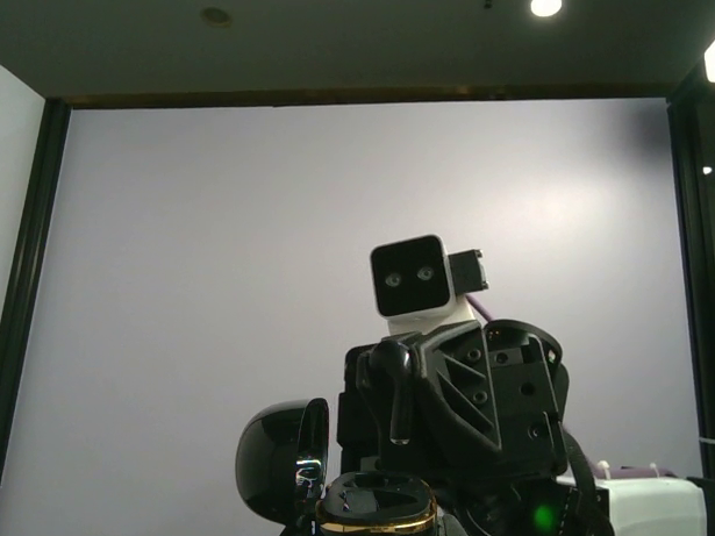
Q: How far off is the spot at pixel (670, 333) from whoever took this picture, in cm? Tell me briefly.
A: 68.8 centimeters or so.
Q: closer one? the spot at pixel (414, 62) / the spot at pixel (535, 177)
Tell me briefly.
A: The spot at pixel (535, 177) is the nearer one.
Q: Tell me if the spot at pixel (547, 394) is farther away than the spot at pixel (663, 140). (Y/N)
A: N
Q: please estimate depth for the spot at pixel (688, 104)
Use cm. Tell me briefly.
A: Maybe 73.0 centimeters.
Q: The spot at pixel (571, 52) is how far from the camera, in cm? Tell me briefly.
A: I'd say 206.0 centimeters.
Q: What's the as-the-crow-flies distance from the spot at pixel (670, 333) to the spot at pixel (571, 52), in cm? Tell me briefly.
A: approx 174.8 centimeters
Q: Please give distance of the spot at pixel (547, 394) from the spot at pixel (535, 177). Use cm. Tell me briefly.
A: Roughly 61.8 centimeters.
